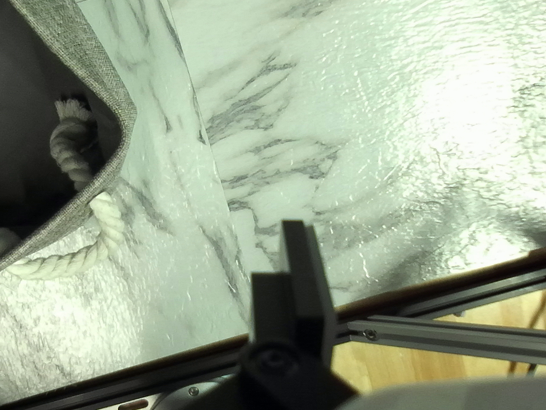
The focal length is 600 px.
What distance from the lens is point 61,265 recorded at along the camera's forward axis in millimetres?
468

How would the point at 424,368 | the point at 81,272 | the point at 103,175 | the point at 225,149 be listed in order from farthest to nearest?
the point at 424,368 > the point at 225,149 > the point at 81,272 > the point at 103,175

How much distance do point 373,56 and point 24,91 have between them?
0.935ft

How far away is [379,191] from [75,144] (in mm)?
259

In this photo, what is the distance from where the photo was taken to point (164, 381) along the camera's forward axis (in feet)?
1.79

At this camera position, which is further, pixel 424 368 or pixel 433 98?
pixel 424 368

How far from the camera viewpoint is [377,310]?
0.56m

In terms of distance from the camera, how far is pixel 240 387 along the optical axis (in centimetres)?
10.1

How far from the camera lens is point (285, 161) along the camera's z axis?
52.2 centimetres

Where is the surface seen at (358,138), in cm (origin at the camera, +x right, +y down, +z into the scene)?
(7.2, -5.6, 52.6)

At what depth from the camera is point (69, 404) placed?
0.53 meters

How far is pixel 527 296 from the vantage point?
568 mm

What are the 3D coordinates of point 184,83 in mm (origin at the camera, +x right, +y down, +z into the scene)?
(-73, -99, 497)

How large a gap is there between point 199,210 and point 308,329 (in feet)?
1.38

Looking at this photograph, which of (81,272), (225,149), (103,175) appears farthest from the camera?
(225,149)

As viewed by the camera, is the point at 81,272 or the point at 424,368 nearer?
the point at 81,272

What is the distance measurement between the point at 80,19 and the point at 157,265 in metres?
0.21

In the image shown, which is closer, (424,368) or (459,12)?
(459,12)

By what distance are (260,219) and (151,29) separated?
0.18 meters

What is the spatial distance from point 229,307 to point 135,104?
19.5cm

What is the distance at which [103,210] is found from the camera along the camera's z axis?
43.4 cm

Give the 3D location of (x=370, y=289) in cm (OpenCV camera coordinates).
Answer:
(8.8, 7.7, 55.4)

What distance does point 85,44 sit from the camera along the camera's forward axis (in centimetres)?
42.5
